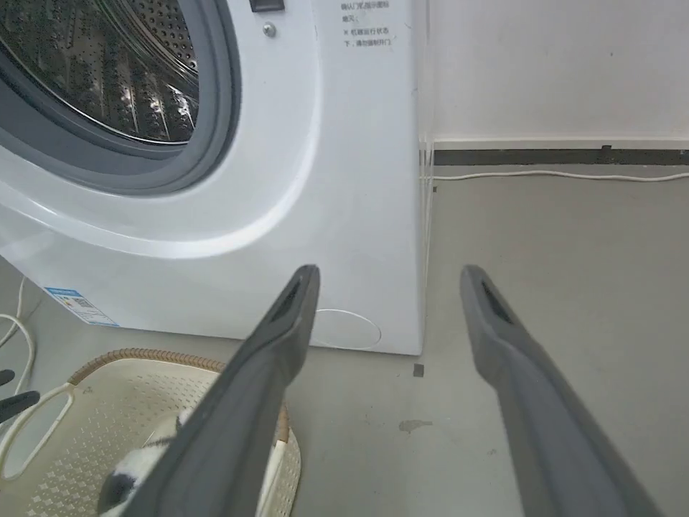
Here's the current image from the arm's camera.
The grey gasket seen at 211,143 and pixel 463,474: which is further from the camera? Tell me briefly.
pixel 463,474
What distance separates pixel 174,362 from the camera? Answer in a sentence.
That's 17.6 inches.
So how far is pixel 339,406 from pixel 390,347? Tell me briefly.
About 4.6 inches apart.
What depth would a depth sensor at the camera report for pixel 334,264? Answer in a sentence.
That's 15.2 inches.
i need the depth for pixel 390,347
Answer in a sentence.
The depth is 20.2 inches.
